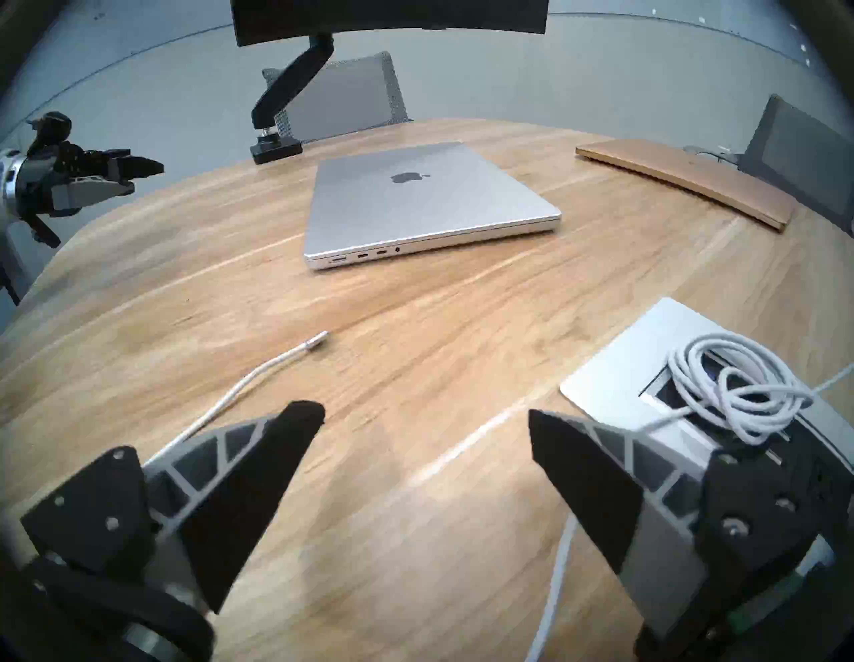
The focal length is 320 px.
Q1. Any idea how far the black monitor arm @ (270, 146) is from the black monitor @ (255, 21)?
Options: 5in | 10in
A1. 10in

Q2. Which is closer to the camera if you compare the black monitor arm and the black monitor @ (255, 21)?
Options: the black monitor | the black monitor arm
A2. the black monitor

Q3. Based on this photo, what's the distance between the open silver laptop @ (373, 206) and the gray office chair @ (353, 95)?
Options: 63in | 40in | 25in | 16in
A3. 40in

